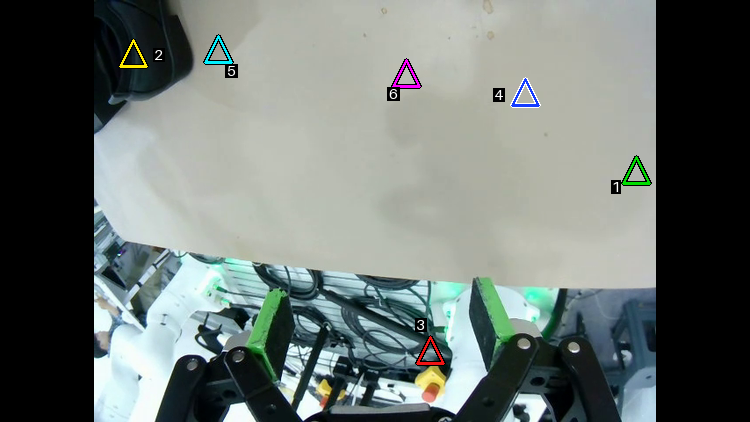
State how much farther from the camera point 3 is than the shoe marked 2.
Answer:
The depth of point 3 exceeds that of the shoe marked 2 by 53.0 cm.
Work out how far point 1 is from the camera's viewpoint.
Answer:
In this image, the depth of point 1 is roughly 20.8 cm.
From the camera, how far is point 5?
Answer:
Relative to the camera, point 5 sits at a depth of 26.8 cm.
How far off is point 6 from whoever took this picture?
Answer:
The picture puts point 6 at a depth of 23.5 cm.
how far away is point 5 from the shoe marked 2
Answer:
The direct distance between the shoe marked 2 and point 5 works out to 9.1 cm.
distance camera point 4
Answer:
The z-distance from the camera to point 4 is 21.2 cm.
